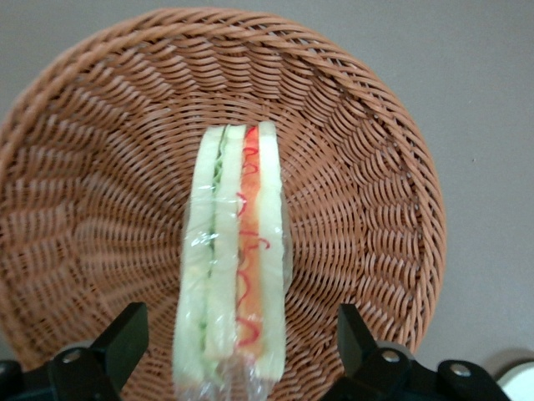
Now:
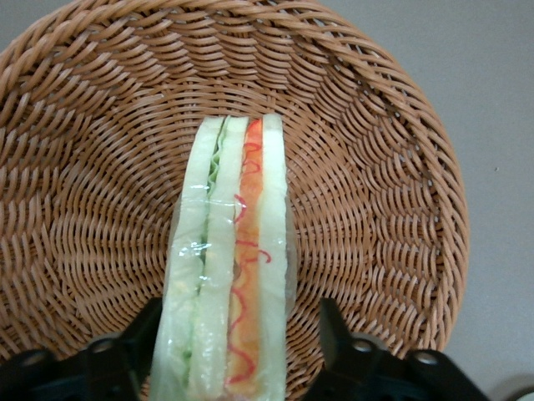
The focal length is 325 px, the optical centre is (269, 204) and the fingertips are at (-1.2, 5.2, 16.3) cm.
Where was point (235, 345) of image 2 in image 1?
[242, 315]
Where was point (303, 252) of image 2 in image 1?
[300, 243]
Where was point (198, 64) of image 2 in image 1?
[200, 81]
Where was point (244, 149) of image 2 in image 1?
[243, 154]
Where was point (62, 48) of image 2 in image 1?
[83, 75]
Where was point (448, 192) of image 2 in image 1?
[424, 183]
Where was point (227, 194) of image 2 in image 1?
[230, 192]
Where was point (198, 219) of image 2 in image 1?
[207, 214]
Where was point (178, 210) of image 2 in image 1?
[188, 208]
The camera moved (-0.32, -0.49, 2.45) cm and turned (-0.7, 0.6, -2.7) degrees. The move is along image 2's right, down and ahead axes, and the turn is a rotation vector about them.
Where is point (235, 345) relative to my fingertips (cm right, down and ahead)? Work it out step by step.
Same point in image 1: (242, 315)
Lens distortion: small
With the camera's turn undone = (242, 315) rotated by (0.7, -0.6, 2.7) degrees = (234, 309)
Shift in y = 309 - 345 = -36 px
Pixels from centre = 309 - 204 = 105 px
Depth = (focal length · move down - pixels from centre · move ahead) / shift = (325 · (-0.49) - 105 · 2.45) / (-36) = (-159.25 - 257.25) / (-36) = -416.5 / (-36) = 11.6 cm
Right of the camera = (x - centre x) · depth / focal length = (235 - 269) · 11.6 / 325 = -1.2 cm
Down from the camera = (y - centre y) · depth / focal length = (345 - 204) · 11.6 / 325 = 5.0 cm
Offset = (right, down, depth) - fingertips = (-1.2, 5.0, 11.6) - (-1.2, 5.2, 16.3) = (0.0, -0.2, -4.7) cm
Between the fingers? maybe
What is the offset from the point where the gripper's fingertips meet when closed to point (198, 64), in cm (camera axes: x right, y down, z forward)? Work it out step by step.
Same point in image 1: (200, 81)
Lens distortion: small
With the camera's turn undone = (200, 81) rotated by (0.7, -0.6, 2.7) degrees = (202, 73)
Shift in y = 73 - 64 = 9 px, too small to triangulate
Depth ≈ 19.2 cm
Right of the camera = (x - centre x) · depth / focal length = (198 - 269) · 19.2 / 325 = -4.2 cm
Down from the camera = (y - centre y) · depth / focal length = (64 - 204) · 19.2 / 325 = -8.3 cm
Offset = (right, down, depth) - fingertips = (-4.2, -8.3, 19.2) - (-1.2, 5.2, 16.3) = (-3.0, -13.5, 2.9) cm
Between the fingers? no
